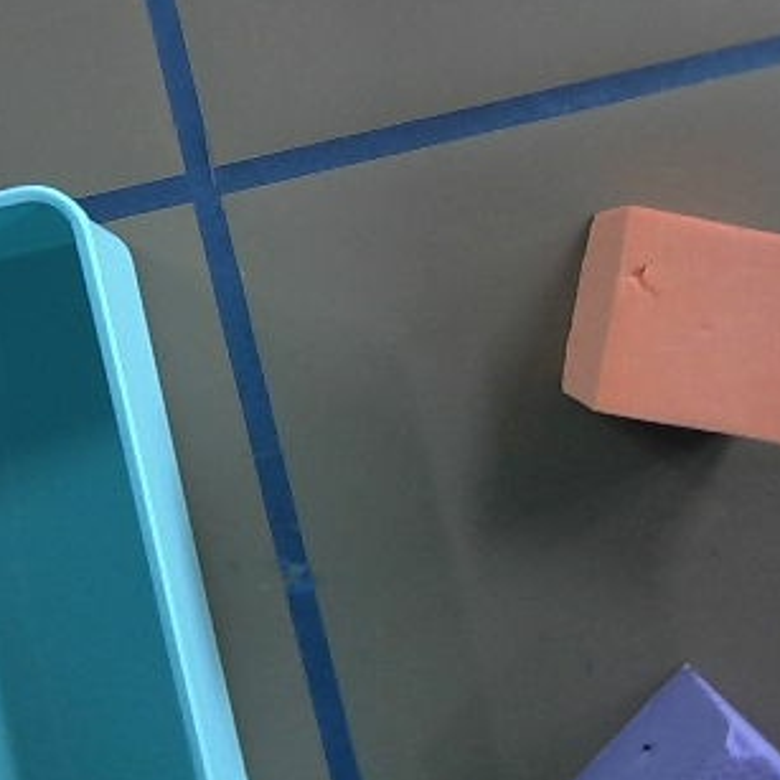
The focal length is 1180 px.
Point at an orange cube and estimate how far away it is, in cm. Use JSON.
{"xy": [702, 313], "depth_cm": 34.4}
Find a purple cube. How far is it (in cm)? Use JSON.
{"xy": [687, 763], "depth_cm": 35.4}
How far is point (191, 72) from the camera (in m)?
0.401
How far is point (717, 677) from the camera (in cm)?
39.8
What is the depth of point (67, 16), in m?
0.401
